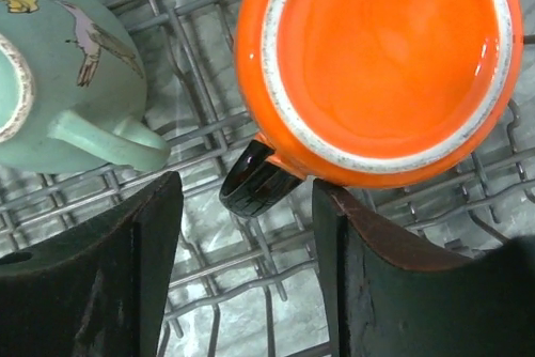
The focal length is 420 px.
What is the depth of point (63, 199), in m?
0.220
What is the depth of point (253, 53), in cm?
11.3
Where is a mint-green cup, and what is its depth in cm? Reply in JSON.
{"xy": [31, 77], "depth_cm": 14.1}
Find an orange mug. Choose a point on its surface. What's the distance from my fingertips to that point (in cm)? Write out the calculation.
Where the fingertips would meet: pixel (254, 181), depth ~ 14.9 cm
Orange mug: pixel (379, 30), depth ~ 11.5 cm
Forward = object depth - fingertip depth = 11.5 - 14.9 = -3.4 cm
Right of the fingertips ~ 3.5 cm
Down from the fingertips ~ -4.5 cm
Total distance = sqrt(forward**2 + right**2 + down**2) = sqrt((-3.4)**2 + 3.5**2 + (-4.5)**2) = 6.6 cm
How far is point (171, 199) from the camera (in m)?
0.115
